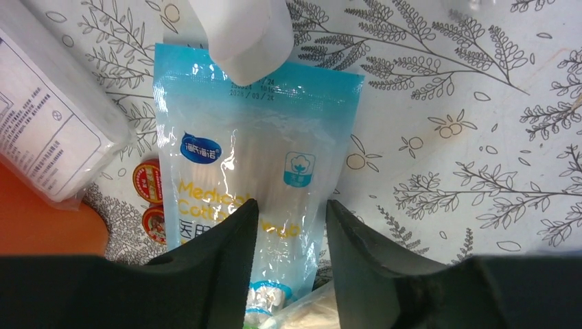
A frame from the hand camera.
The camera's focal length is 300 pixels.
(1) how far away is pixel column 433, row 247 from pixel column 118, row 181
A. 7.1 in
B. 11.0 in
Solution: A
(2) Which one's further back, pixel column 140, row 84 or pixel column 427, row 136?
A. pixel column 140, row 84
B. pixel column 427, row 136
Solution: A
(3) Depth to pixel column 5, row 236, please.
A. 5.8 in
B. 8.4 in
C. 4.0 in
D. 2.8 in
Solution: A
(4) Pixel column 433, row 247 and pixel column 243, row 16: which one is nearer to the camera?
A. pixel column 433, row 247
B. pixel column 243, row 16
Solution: B
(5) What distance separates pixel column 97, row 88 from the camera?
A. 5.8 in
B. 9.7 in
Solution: A
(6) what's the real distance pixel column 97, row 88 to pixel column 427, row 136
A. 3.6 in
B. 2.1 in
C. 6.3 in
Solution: C
